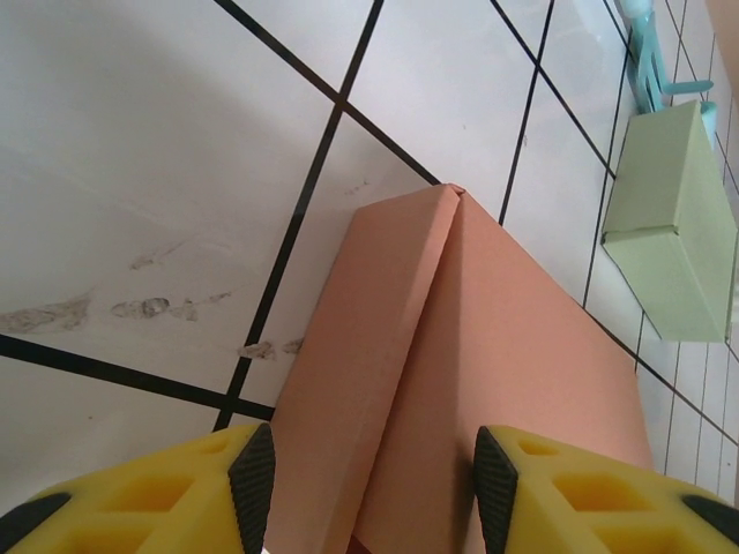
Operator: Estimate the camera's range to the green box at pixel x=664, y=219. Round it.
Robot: approx. 0.26 m
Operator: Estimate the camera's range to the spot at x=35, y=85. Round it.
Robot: approx. 0.10 m
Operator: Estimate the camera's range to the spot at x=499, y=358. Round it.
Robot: approx. 0.12 m
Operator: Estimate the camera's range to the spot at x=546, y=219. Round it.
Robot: approx. 0.24 m
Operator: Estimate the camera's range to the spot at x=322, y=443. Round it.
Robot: approx. 0.11 m
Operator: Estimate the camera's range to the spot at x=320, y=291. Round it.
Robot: approx. 0.14 m
